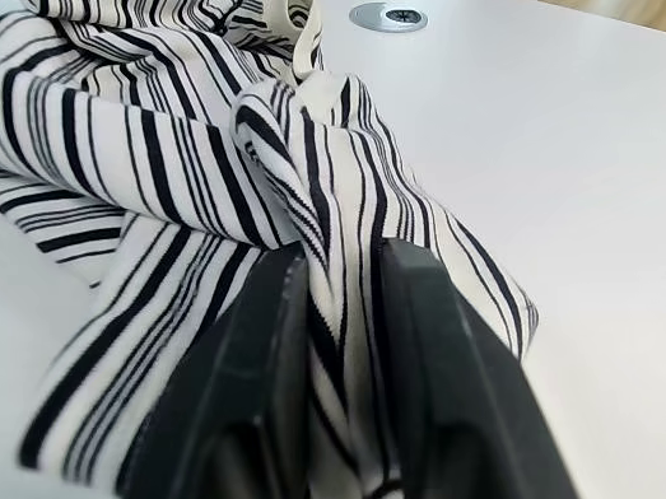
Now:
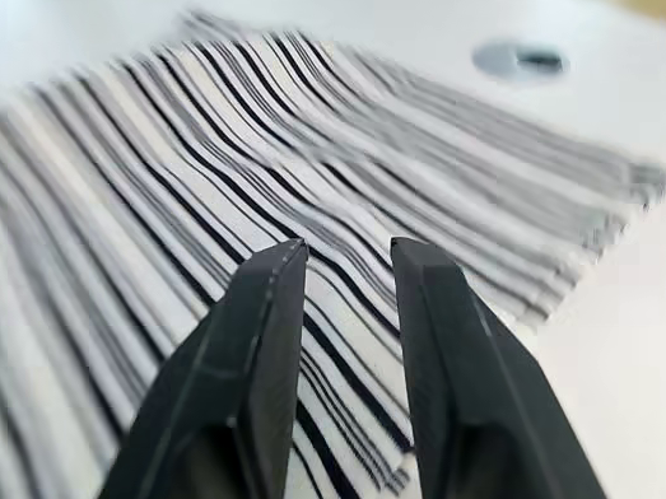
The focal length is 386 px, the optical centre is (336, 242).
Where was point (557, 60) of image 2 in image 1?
[418, 16]
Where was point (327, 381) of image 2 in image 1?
moved
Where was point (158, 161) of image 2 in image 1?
moved
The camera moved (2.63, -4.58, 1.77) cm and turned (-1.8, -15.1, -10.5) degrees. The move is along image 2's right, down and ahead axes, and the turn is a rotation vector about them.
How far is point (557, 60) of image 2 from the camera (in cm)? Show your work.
Same point in image 1: (418, 16)
Lens distortion: small
With the camera's turn undone = (418, 16) rotated by (1.8, 15.1, 10.5) degrees = (585, 3)
Shift in y = 3 − 60 = -57 px
Pixels from centre = 3 − 242 = -239 px
Depth = (focal length × move down − pixels from centre × move ahead) / shift = (386 × (-4.58) − (-239) × 1.77) / (-57) = (-1767.88 − (-423.03)) / (-57) = -1344.85 / (-57) = 23.6 cm
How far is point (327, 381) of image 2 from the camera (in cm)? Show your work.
Same point in image 1: it moved, so can't triangulate
Depth by eye ≈ 11.6 cm
